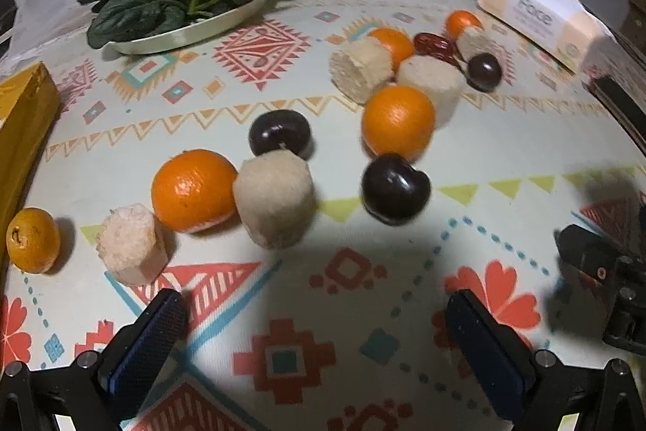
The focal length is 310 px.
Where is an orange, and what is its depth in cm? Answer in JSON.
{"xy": [192, 188], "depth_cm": 10.2}
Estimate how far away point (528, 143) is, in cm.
15.9
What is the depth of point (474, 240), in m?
0.126
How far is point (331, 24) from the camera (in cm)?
22.5
